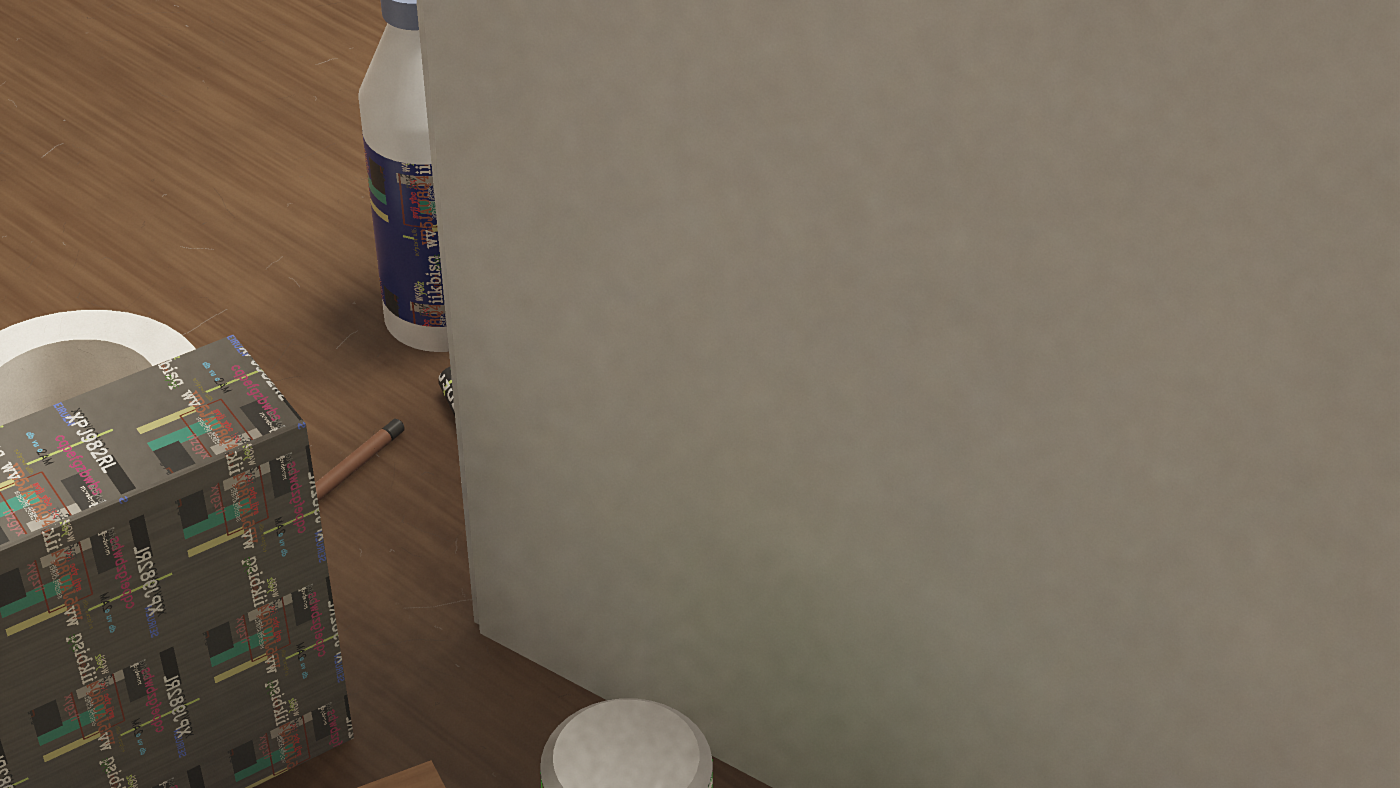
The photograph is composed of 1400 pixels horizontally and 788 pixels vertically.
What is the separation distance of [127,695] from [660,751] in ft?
0.68

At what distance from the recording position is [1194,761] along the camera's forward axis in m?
0.71

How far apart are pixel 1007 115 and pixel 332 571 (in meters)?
0.43

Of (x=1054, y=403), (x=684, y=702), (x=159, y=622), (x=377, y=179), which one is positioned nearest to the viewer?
(x=1054, y=403)

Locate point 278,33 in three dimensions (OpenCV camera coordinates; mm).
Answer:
(-232, -198, 1245)

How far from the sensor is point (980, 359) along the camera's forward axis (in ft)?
2.18

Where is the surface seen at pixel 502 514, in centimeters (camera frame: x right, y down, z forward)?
(-7.5, 4.5, 85.5)

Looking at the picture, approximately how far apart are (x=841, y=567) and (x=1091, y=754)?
10.2cm

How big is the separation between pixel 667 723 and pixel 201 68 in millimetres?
640

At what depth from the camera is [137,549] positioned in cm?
75.1

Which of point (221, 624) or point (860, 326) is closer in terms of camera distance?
point (860, 326)

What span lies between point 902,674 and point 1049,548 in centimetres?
9.8

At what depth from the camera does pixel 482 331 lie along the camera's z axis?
0.80m

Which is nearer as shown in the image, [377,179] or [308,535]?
[308,535]

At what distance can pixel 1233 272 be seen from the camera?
0.59m

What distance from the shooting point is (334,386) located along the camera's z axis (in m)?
1.02

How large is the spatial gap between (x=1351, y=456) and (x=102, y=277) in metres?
0.67

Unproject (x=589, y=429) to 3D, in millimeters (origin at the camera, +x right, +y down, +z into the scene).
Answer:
(-39, 12, 794)

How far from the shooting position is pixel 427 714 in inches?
34.68

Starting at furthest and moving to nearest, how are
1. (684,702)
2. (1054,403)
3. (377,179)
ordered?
1. (377,179)
2. (684,702)
3. (1054,403)

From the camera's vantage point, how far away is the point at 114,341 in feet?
3.20

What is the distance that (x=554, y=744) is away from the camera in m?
0.70
